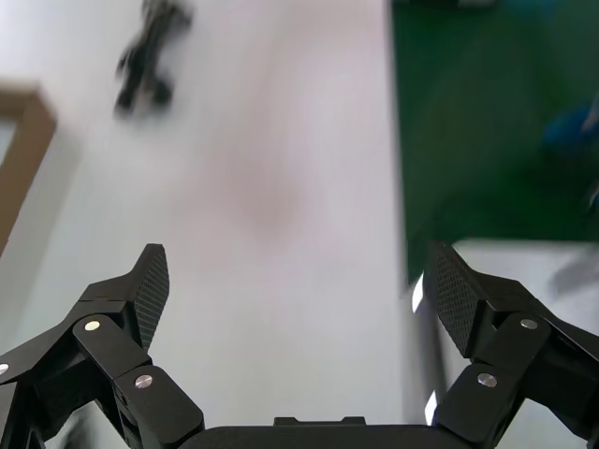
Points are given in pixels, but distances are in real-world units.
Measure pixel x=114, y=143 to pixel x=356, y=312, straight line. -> ~30.5 cm
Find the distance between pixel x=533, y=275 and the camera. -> ~38.3 cm
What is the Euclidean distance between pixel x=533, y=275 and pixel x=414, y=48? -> ~133.2 cm
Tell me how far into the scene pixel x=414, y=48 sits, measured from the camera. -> ~150.9 cm
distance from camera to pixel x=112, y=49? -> ~48.4 cm
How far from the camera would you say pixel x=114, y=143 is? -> ~42.4 cm
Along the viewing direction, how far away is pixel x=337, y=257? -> ~38.3 cm
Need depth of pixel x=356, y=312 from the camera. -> ~36.1 cm
